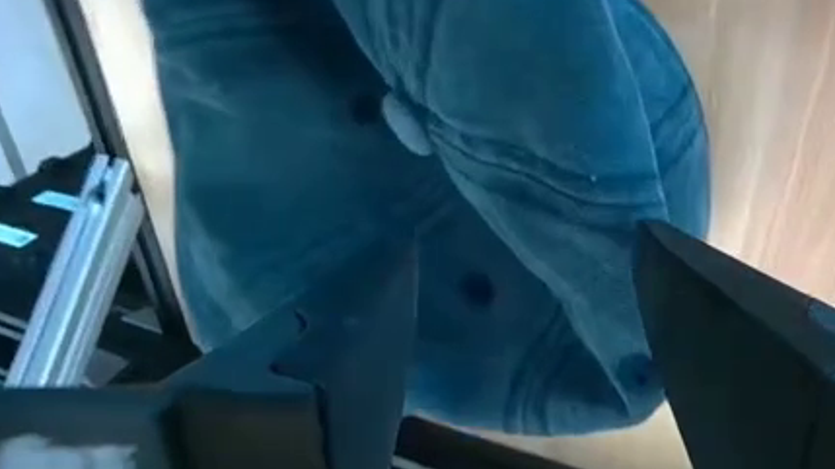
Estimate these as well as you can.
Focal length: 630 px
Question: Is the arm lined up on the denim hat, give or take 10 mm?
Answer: no

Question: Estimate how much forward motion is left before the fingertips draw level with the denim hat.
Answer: 23 mm

